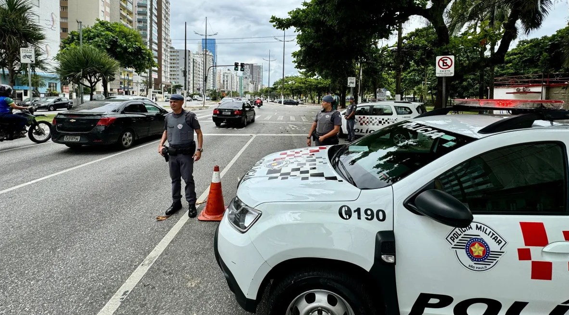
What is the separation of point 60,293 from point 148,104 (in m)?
9.71

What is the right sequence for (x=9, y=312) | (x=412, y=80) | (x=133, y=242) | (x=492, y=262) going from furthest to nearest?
(x=412, y=80)
(x=133, y=242)
(x=9, y=312)
(x=492, y=262)

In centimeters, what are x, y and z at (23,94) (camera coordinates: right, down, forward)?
(-3256, -784, 4293)

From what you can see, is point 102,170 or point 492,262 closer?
point 492,262

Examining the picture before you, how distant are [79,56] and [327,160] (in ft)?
75.3

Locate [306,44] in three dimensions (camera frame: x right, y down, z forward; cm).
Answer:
(105, -549, 1663)

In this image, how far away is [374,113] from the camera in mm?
13256

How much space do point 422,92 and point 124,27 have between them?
1992 inches

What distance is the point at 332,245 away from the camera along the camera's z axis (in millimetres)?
1978

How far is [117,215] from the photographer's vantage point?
15.6 feet

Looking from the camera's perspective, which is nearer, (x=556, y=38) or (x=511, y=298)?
(x=511, y=298)

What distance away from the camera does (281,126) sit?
19417 millimetres

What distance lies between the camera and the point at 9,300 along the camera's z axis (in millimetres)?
2791

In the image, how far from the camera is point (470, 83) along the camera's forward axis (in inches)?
1861

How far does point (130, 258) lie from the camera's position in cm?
356

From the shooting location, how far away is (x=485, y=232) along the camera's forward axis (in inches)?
73.9

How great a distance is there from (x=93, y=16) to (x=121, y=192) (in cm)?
7143

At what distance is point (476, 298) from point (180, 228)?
3433 mm

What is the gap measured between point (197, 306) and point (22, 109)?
10.1m

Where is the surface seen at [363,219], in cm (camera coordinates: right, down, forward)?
(45, 35, 197)

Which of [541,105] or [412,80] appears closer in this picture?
[541,105]

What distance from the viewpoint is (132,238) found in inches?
159

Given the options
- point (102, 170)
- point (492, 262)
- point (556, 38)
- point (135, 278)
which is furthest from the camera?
point (556, 38)
